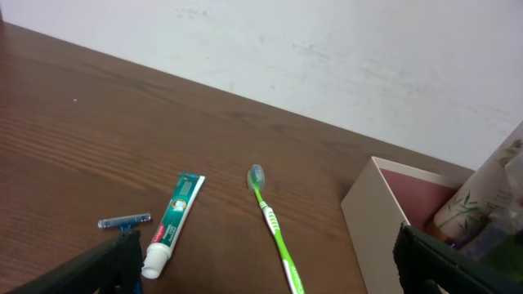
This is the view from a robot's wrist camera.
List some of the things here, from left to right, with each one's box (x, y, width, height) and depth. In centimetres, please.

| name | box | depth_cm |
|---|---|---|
| green toothbrush | [247, 164, 58, 130] | 36.1 |
| white box | [342, 157, 121, 137] | 29.2 |
| white cylindrical bottle | [427, 122, 96, 121] | 32.2 |

